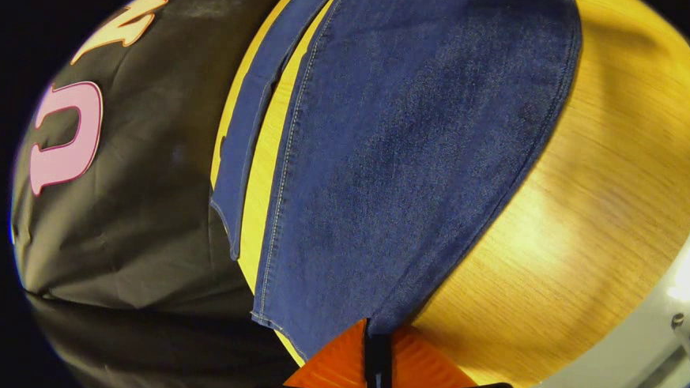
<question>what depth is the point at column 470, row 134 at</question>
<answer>9.3 cm</answer>
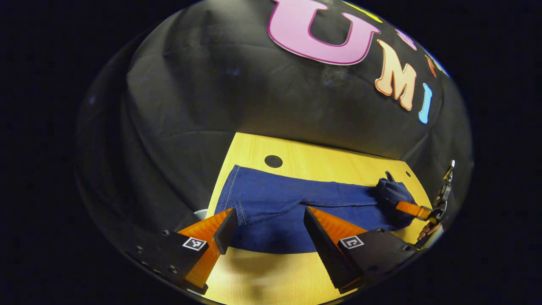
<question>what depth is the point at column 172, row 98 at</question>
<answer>25.4 cm</answer>
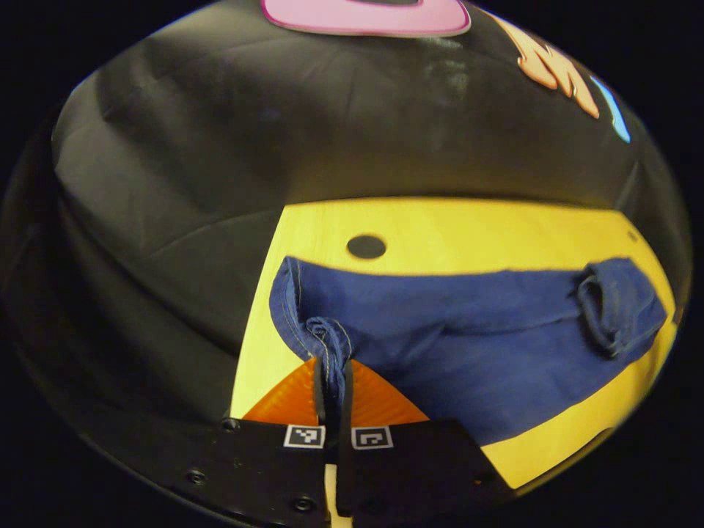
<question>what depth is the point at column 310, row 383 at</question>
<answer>10.3 cm</answer>
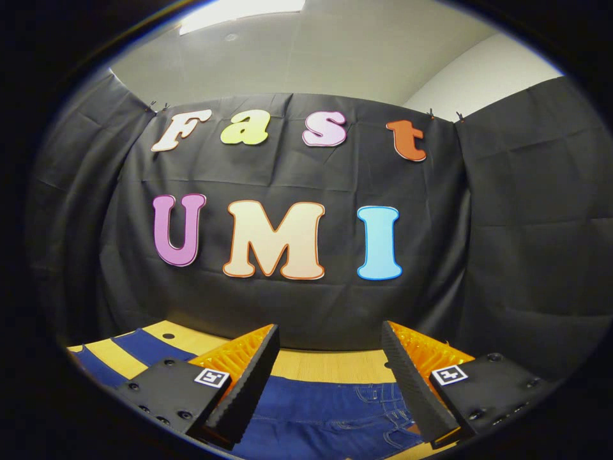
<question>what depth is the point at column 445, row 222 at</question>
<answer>72.2 cm</answer>
